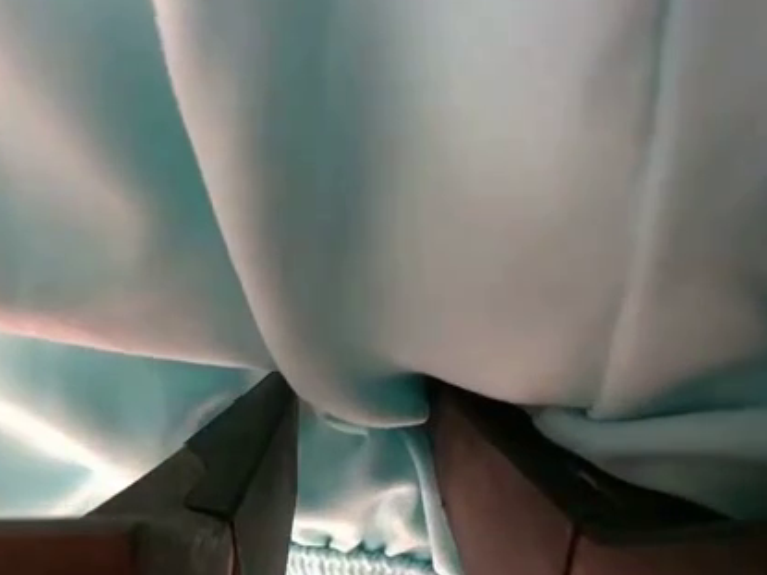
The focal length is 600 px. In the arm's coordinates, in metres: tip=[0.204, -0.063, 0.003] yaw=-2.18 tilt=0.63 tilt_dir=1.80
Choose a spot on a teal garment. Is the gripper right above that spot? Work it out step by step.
Teal garment: at (357, 402)
Spot straight below the gripper: (361, 401)
Error right in the picture ≈ 0.001 m
Error up in the picture ≈ 0.008 m
Picture right, in the arm's axes = (cos(yaw), sin(yaw)) = (cos(-2.18), sin(-2.18)) = (-0.572, -0.820)
Picture up, in the arm's axes = (-sin(yaw), cos(yaw)) = (0.820, -0.572)
Move = error right × picture right + error up × picture up = 0.001 × (-0.572, -0.820) + 0.008 × (0.820, -0.572) = (0.006, -0.005) m
New position = tip + move = (0.204, -0.063) + (0.006, -0.005) = (0.210, -0.068) m
Distance to move = √(0.006² + (-0.005)²) = 0.008 m
Lined up (within 0.02 m)? 0.008 < 0.02, so yes
